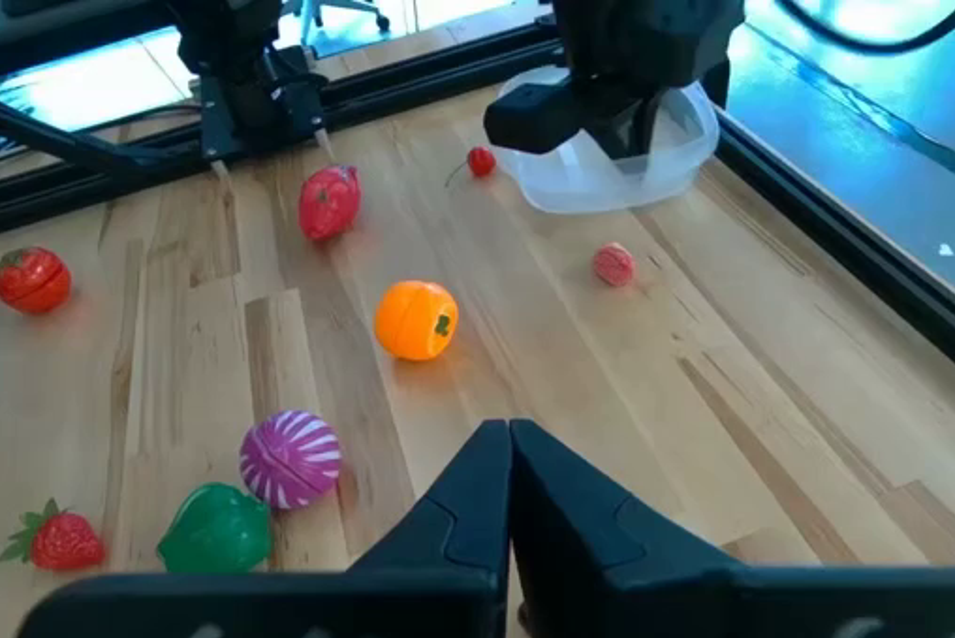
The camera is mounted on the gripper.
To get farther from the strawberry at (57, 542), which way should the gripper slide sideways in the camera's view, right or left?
Right

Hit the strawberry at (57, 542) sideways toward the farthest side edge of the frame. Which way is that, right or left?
Right

